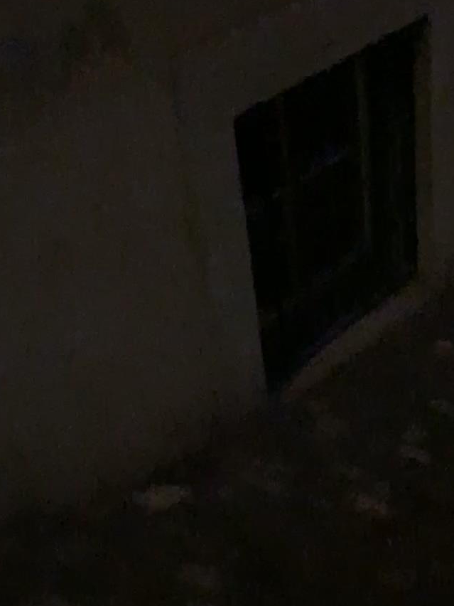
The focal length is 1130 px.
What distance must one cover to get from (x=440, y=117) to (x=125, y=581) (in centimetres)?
155

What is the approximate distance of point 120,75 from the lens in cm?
203

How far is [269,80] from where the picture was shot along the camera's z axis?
239 cm

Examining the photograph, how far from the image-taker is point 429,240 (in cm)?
314

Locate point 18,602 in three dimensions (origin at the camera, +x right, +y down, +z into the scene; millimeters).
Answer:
(-356, 515, 1961)

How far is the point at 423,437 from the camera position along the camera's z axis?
8.27ft

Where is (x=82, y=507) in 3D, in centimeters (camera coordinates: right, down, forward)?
(-28, 39, 220)

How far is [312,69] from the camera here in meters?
2.51

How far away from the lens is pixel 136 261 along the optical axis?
2184mm

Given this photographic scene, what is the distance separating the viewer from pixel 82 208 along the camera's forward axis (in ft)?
6.67

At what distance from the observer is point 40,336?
2.03 meters

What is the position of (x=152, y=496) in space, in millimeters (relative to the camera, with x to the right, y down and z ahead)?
(-149, 387, 2276)

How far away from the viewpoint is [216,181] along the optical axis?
2318 millimetres
